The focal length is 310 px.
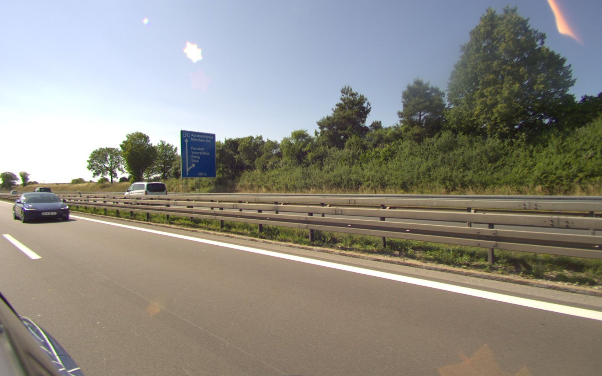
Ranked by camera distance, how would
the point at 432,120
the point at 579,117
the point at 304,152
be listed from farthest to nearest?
the point at 304,152, the point at 432,120, the point at 579,117

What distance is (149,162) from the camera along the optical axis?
5642 centimetres

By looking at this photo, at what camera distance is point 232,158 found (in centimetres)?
4376

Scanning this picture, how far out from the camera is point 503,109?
2169 cm

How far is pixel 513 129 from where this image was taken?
21919 mm

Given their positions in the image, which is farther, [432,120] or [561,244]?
[432,120]

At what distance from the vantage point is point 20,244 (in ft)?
28.8

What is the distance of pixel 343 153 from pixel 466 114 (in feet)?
37.9

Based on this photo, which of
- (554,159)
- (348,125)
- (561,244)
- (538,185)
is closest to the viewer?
(561,244)

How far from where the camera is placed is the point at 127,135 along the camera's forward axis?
56.7 meters

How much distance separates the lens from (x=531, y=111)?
74.0 ft

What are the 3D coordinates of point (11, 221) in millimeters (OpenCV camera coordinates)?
(-14593, 1740, 16031)

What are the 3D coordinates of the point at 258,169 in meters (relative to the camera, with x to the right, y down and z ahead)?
(-4.76, -2.14, 39.27)

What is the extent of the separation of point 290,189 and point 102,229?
2176cm

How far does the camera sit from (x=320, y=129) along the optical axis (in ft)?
113

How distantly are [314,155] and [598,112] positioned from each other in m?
21.9

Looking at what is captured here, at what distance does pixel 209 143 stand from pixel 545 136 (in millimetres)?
36488

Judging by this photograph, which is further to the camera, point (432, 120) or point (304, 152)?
point (304, 152)

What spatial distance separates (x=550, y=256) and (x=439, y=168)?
19570mm

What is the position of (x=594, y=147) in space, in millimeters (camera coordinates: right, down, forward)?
(17676, -2278, 18534)

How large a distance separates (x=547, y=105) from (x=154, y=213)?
26257 millimetres

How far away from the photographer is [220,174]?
45.0 m
